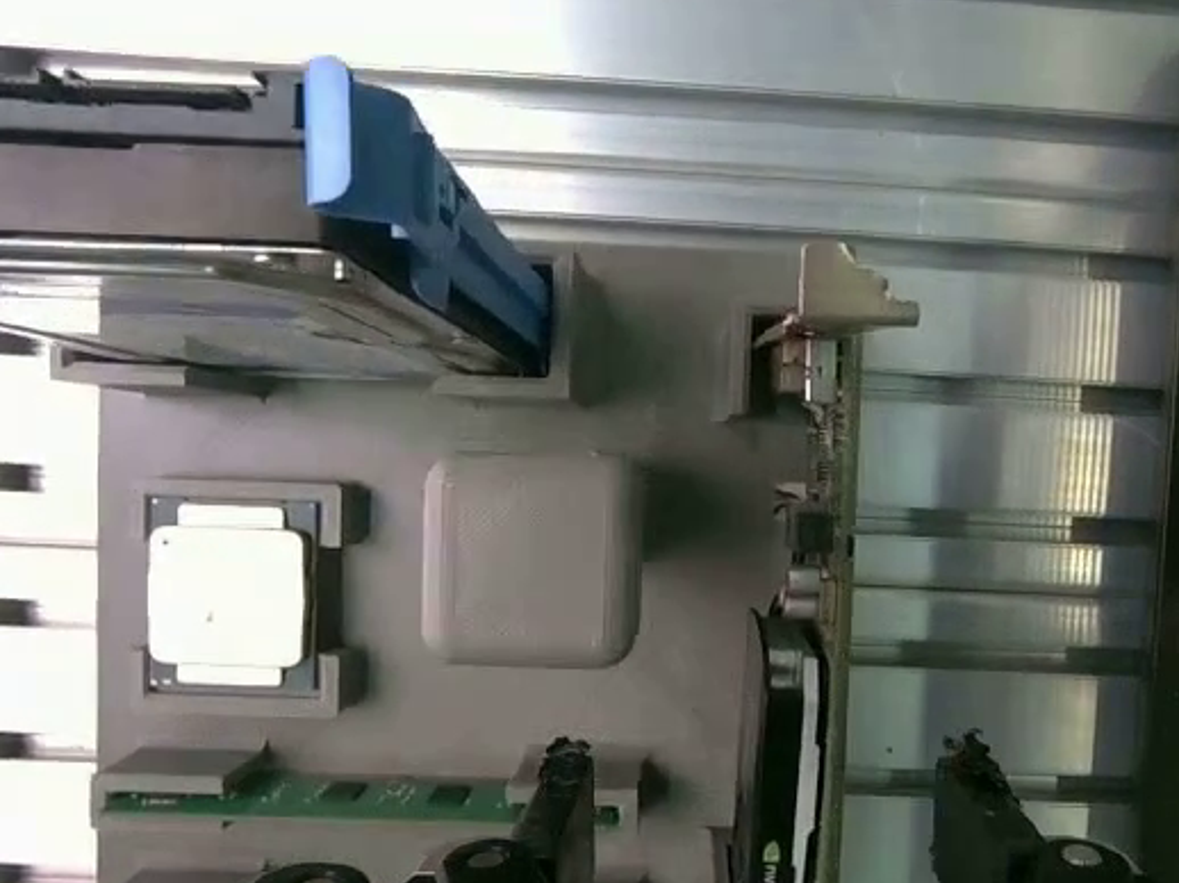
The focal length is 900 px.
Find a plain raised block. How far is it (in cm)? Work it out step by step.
Pixel: (529, 558)
Edges: (425, 557), (641, 562)
Size in pixels = √((641 − 425)² + (562 − 557)²) = 216 px
Physical size ≈ 2.9 cm
Depth = focal length × physical size / size in pixels = 900 × 2.9 / 216 = 12.1 cm
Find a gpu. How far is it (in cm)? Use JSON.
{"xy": [800, 720], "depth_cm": 18.6}
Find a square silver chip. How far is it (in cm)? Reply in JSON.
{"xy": [224, 597], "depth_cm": 24.2}
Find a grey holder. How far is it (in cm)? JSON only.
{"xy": [681, 422], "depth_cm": 26.0}
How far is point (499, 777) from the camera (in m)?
0.262
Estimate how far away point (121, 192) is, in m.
0.107
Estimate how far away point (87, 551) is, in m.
0.264
